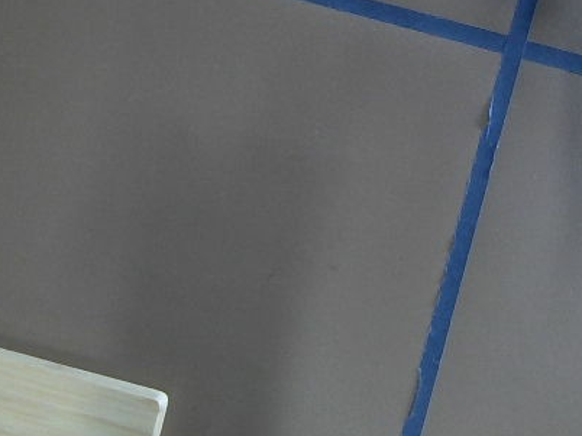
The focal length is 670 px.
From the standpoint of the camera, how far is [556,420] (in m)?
0.351

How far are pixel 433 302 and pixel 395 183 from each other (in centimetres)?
6.7

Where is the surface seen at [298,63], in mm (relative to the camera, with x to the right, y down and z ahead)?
(4, -83, 358)

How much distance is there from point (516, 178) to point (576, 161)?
0.034m

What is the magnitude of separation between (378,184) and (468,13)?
104 mm

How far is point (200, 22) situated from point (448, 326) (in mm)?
210

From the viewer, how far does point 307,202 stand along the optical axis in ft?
1.178

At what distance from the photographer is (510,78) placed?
350 millimetres

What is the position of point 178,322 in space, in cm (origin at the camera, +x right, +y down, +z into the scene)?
(-5.9, 5.5, 36.5)

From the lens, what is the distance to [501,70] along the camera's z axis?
350 mm

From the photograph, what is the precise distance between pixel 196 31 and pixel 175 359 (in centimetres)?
17.7

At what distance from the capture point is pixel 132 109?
1.199ft

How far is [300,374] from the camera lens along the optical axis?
14.20 inches

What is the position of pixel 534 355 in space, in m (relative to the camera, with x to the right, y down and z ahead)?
(0.130, 0.073, 0.351)

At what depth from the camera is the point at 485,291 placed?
1.157ft

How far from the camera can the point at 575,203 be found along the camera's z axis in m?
0.348

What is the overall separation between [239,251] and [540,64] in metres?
0.190

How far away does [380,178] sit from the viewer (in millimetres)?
356
